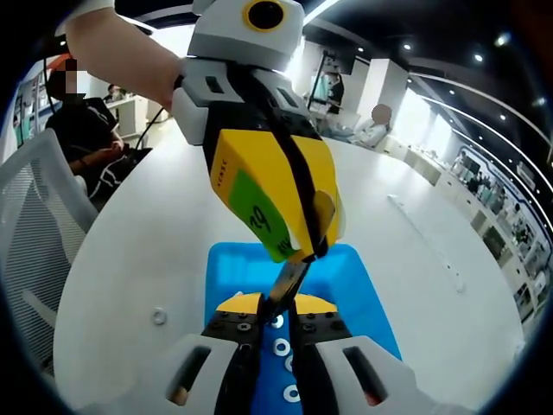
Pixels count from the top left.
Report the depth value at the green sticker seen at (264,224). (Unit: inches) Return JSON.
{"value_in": 2.3}
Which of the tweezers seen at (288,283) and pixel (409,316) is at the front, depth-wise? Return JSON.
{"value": "tweezers seen at (288,283)"}
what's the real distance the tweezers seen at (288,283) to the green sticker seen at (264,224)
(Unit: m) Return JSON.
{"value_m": 0.034}
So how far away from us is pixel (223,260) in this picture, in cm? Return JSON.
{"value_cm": 12.2}
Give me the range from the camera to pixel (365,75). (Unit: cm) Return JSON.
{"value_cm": 300.8}
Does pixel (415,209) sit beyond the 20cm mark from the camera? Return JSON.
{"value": true}
